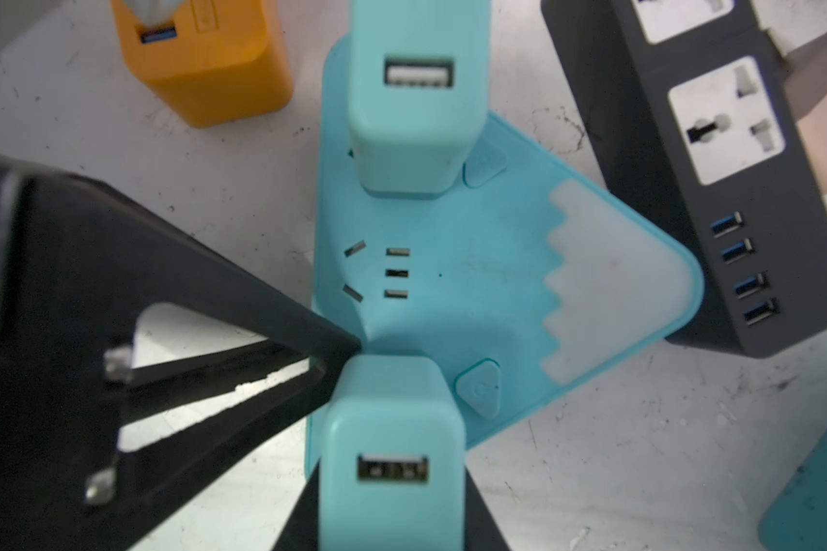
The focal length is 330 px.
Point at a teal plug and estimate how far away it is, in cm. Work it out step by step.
Pixel: (418, 61)
Edges: (349, 95), (487, 99)
Span in pixels = sqrt((487 - 349)**2 + (99 - 95)**2) = 138 px
Physical span ~ 2.4 cm
Depth = focal length * physical span / span in pixels = 330 * 2.4 / 138 = 5.7 cm
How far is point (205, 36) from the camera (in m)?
0.107
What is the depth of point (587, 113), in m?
0.139
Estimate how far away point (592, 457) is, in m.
0.144
